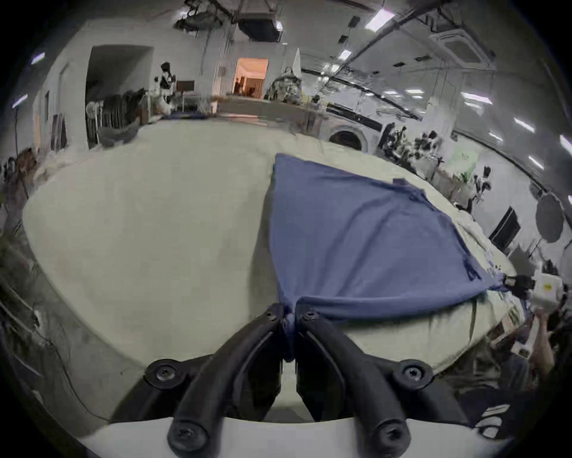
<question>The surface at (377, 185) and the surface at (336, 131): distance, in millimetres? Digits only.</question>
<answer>1212</answer>
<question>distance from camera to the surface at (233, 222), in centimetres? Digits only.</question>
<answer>23.6</answer>
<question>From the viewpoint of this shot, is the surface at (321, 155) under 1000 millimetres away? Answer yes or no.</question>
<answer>Yes.</answer>
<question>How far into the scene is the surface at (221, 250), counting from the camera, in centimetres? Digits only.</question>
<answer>20.1</answer>
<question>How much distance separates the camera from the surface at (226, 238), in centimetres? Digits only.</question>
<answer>21.5</answer>
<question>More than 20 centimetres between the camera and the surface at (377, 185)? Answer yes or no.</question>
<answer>Yes.</answer>
